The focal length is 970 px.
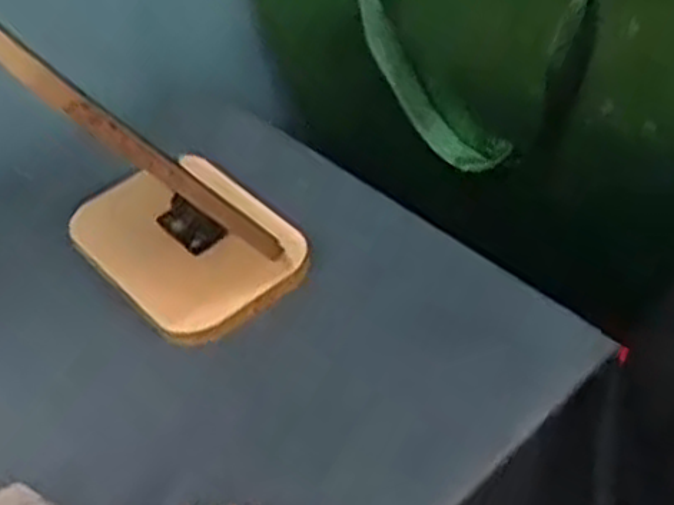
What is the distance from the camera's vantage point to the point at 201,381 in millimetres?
564

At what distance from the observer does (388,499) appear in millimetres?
473

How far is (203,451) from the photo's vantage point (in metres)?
0.53

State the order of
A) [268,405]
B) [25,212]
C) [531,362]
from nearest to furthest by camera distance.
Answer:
[531,362] < [268,405] < [25,212]

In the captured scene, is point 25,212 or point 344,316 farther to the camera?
point 25,212

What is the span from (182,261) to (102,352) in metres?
0.07

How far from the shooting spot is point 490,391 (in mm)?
485

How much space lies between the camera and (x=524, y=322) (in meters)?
0.51

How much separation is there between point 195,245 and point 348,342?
0.12 meters

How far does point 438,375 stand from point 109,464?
0.18 meters

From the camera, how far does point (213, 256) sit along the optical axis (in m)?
0.58

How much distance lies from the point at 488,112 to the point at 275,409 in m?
0.23

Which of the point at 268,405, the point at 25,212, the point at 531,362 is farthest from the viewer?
the point at 25,212

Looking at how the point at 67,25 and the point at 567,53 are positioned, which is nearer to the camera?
the point at 567,53

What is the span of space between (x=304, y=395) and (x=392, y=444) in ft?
0.22

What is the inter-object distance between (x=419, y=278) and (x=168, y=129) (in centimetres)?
24.1

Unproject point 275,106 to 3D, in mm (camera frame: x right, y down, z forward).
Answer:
(-45, -109, 737)

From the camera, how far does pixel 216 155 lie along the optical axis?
0.67 meters

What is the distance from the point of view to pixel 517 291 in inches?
20.68

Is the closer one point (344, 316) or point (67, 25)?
point (344, 316)

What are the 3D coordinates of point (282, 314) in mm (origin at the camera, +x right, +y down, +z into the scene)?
(-30, 34, 579)

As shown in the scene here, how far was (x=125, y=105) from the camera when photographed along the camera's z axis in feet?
2.32

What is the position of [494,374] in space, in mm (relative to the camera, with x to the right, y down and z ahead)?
(79, 61, 491)
